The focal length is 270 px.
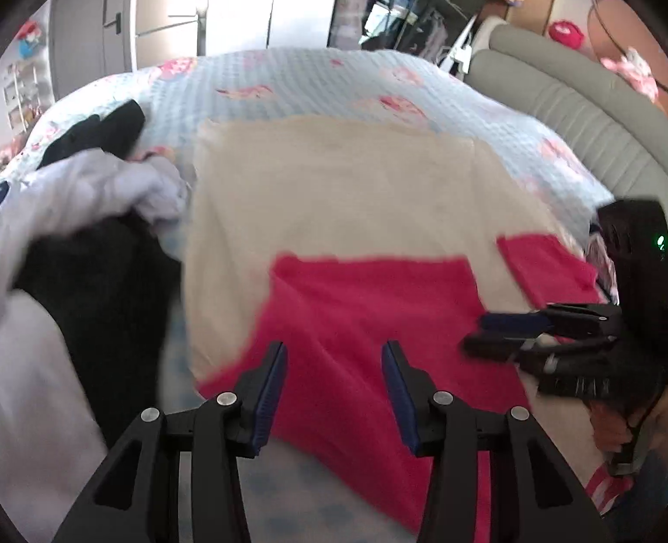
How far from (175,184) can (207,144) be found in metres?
0.149

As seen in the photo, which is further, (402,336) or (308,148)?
(308,148)

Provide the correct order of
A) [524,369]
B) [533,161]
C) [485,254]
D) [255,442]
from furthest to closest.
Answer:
[533,161], [485,254], [524,369], [255,442]

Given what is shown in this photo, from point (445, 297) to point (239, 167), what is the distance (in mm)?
280

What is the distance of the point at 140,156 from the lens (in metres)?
0.311

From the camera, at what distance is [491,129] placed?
581 mm

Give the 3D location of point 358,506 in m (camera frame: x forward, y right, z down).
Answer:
(0.120, 0.016, 0.146)

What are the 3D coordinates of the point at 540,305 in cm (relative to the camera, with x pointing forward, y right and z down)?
(24.0, 23.5, 3.6)

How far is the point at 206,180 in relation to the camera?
28.5 centimetres

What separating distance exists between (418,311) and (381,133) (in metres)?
0.352

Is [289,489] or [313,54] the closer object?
[289,489]

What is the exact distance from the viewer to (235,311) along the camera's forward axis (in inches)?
7.50

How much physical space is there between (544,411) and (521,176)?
499mm

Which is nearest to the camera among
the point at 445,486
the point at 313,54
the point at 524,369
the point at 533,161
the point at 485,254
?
the point at 445,486

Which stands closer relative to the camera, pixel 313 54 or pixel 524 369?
pixel 524 369

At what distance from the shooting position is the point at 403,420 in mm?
74

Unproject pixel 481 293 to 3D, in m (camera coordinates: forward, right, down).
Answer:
(0.238, 0.145, 0.021)

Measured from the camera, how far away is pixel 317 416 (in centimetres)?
15.2

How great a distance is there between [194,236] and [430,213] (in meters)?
0.258

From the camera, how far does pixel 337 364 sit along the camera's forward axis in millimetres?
169

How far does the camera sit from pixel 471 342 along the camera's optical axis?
0.196 metres

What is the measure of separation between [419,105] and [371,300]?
2.043 feet

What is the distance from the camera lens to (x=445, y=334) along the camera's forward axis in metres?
0.204
